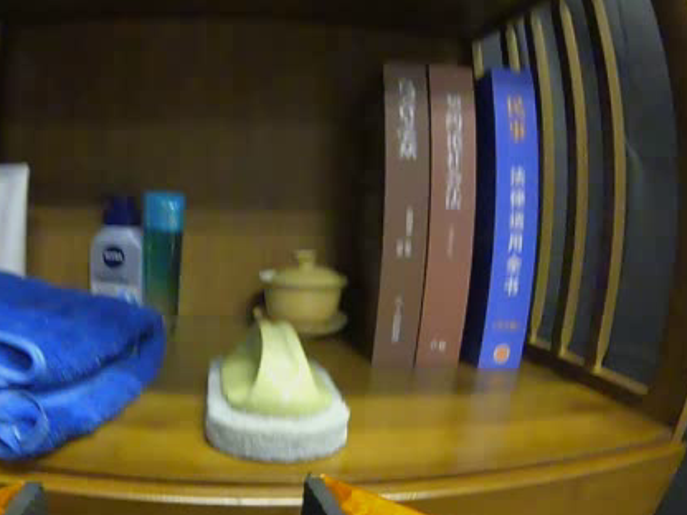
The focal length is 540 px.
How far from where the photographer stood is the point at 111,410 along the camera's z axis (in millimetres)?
264

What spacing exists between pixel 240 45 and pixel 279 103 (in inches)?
3.43

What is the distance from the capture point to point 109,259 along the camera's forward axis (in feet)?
1.633

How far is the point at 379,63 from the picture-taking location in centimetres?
58.3

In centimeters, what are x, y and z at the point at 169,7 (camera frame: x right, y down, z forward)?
(-16.2, -30.3, 48.9)

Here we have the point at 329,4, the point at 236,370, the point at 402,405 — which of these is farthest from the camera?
the point at 329,4

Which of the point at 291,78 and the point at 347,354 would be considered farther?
the point at 291,78

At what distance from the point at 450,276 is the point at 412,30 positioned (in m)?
0.347

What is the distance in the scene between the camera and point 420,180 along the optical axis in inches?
16.45

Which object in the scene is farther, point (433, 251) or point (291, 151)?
point (291, 151)

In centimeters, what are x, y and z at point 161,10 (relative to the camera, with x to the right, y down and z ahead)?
(-17.3, -30.3, 49.5)

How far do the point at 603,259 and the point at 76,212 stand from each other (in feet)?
1.665

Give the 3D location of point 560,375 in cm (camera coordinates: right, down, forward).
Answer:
(18.3, 10.4, 40.8)

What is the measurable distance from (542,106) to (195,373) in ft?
1.287

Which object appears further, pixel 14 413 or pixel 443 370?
pixel 443 370

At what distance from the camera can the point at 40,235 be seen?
0.517 metres

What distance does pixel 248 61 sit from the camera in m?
0.550

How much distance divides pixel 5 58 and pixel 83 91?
109 mm

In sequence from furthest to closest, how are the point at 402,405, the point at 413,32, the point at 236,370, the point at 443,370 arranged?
the point at 413,32, the point at 443,370, the point at 402,405, the point at 236,370

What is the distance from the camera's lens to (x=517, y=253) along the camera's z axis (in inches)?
16.60

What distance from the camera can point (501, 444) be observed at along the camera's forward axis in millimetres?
278

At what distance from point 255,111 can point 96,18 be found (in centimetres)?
21.6

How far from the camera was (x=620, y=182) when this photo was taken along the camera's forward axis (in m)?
0.364
